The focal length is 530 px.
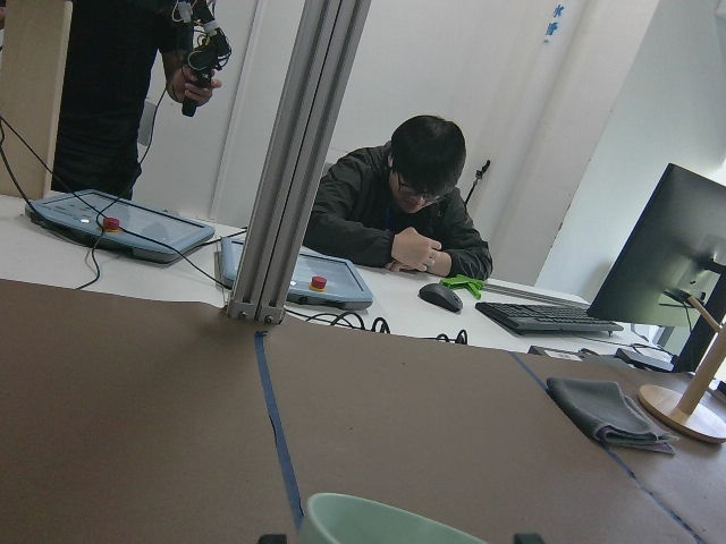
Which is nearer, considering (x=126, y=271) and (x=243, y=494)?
(x=243, y=494)

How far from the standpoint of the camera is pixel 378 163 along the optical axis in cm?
141.8

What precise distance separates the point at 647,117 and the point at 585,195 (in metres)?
0.402

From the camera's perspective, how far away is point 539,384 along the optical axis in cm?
72.9

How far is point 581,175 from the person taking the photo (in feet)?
7.275

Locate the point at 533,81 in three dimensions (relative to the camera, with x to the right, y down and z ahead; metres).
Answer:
(0.822, -0.939, 2.548)

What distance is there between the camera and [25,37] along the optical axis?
987mm

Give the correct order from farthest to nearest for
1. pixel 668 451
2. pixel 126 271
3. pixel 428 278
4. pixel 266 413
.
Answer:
pixel 428 278, pixel 126 271, pixel 668 451, pixel 266 413

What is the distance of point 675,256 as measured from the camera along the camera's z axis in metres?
1.034

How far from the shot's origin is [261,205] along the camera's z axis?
0.575 metres

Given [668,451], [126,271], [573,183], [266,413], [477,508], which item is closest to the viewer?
[477,508]

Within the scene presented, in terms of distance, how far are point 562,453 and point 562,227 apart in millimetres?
1867

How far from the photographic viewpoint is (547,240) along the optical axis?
2333 millimetres

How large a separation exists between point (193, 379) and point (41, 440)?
0.142 meters

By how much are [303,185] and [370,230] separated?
2.545 feet

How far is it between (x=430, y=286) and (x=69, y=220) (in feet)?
2.489

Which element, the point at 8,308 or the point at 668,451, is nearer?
the point at 8,308

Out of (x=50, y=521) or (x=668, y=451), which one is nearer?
(x=50, y=521)

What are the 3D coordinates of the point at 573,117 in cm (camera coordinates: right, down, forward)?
(91.5, -68.9, 229.9)

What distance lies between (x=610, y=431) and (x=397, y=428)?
281 millimetres

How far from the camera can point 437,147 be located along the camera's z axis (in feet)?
4.111

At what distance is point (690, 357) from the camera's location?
1.102 m

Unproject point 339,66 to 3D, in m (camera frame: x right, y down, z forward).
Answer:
(-0.025, -0.216, 0.547)
